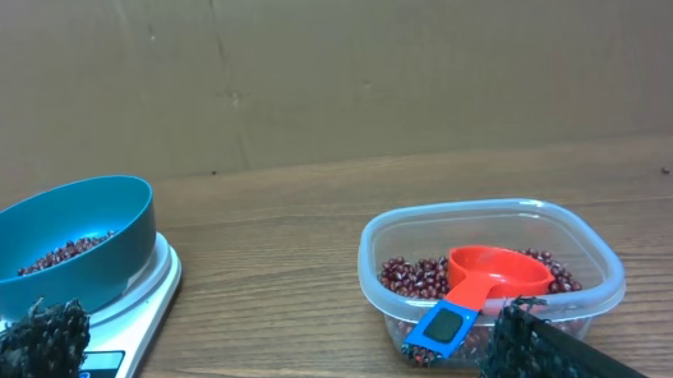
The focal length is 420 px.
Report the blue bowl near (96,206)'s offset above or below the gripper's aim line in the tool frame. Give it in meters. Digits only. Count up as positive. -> -0.143
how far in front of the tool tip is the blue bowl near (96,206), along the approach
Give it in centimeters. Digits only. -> 31.4
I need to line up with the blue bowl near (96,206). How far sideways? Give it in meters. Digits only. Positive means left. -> 0.212
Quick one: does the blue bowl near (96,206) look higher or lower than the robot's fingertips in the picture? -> higher
